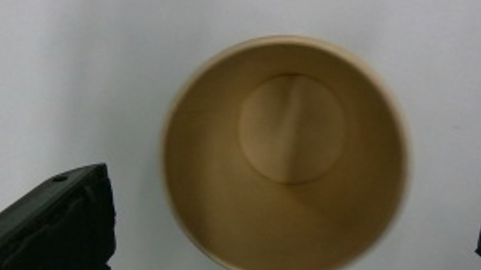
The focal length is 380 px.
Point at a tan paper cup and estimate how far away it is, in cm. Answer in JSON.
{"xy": [284, 156], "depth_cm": 19.1}
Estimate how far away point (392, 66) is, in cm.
17.9
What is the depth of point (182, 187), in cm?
12.7
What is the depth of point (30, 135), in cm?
20.9
